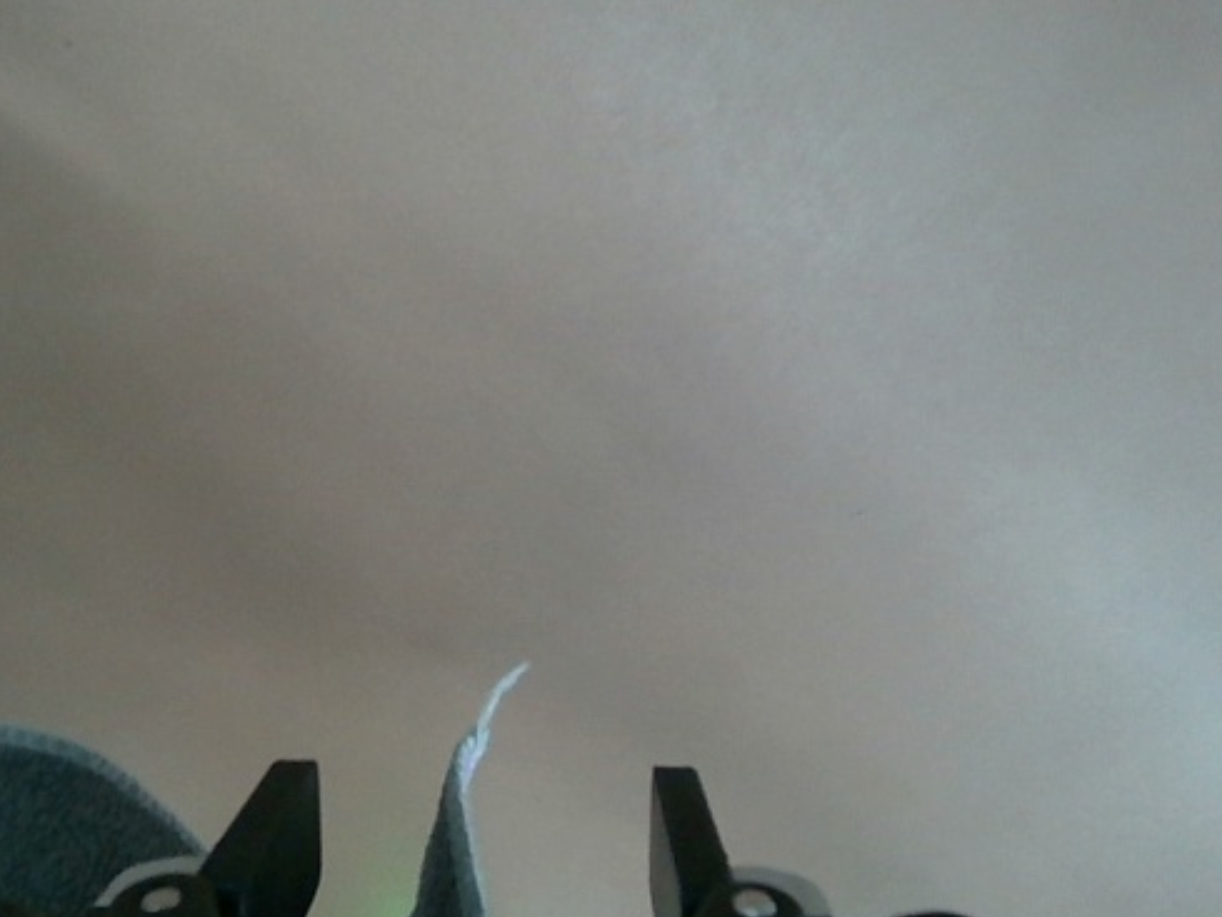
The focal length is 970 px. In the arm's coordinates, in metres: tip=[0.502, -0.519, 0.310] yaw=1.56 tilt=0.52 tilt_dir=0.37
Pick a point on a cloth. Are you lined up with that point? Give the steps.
Cloth: pixel (18, 815)
Spot straight below the gripper: (473, 796)
Gap right in the image ≈ -0.072 m
Gap up in the image ≈ 0.014 m
Image right, in the arm's axes = (cos(yaw), sin(yaw)) = (cos(1.56), sin(1.56)) = (0.011, 1.000)
Image up, in the arm's axes = (-sin(yaw), cos(yaw)) = (-1.000, 0.011)
Move = gap right · image right + gap up · image up = -0.072 · (0.011, 1.000) + 0.014 · (-1.000, 0.011) = (-0.015, -0.072) m
Goal = tip + move = (0.502, -0.519) + (-0.015, -0.072) = (0.487, -0.591) m
Length of the move = √((-0.015)² + (-0.072)²) = 0.074 m
Lined up (within 0.02 m)? 0.074 ≥ 0.02, so no
